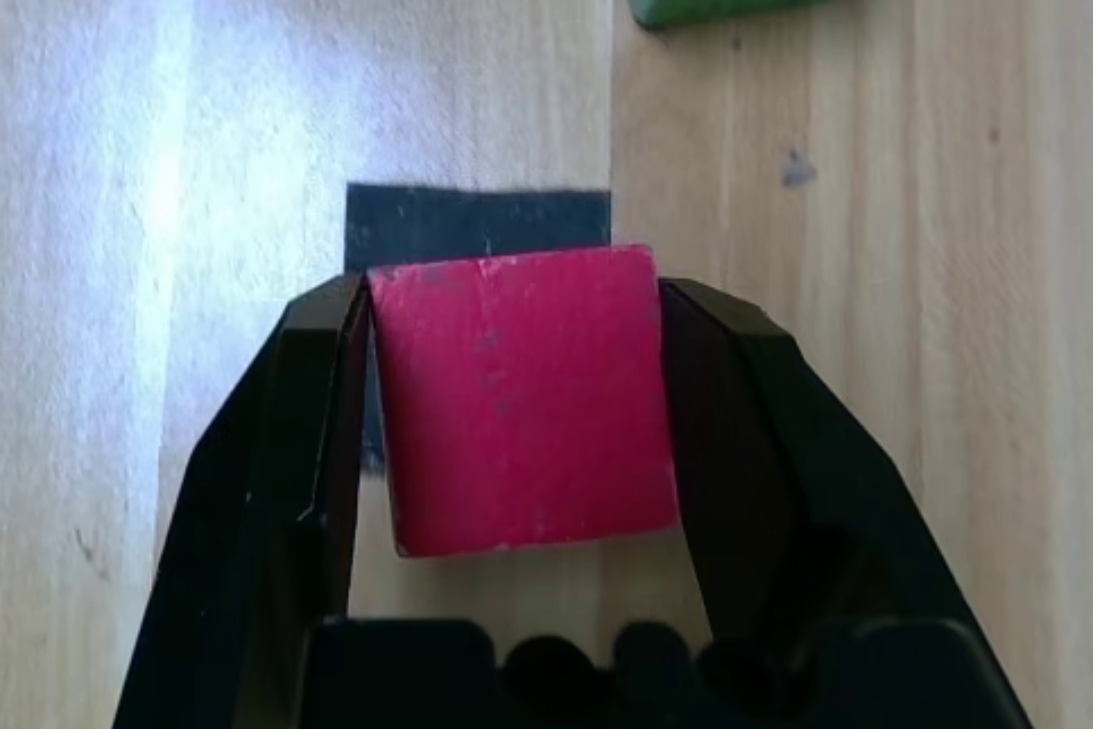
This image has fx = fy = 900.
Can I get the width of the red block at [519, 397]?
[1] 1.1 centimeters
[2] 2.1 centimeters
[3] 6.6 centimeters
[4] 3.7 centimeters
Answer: [4] 3.7 centimeters
